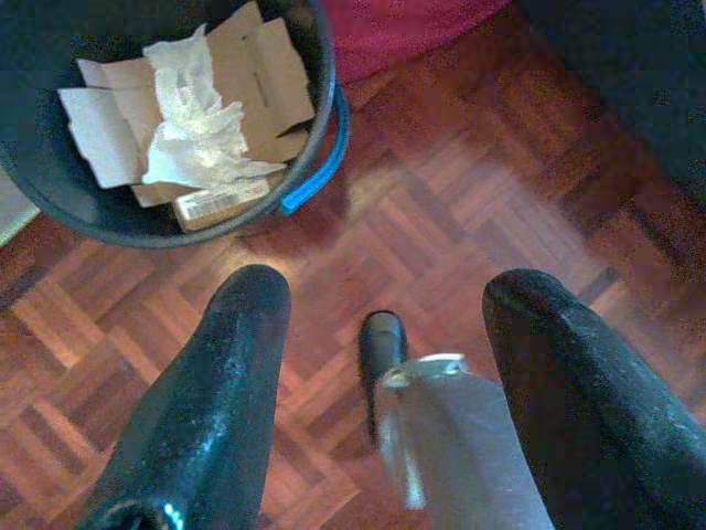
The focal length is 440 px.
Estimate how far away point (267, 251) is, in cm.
63.9
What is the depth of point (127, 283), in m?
0.636
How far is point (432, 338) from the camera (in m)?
0.642
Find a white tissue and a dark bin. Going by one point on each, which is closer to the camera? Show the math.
White tissue: pixel (200, 146), depth ≈ 47.9 cm
Dark bin: pixel (47, 33), depth ≈ 40.6 cm
Depths: 40.6 < 47.9
Answer: dark bin
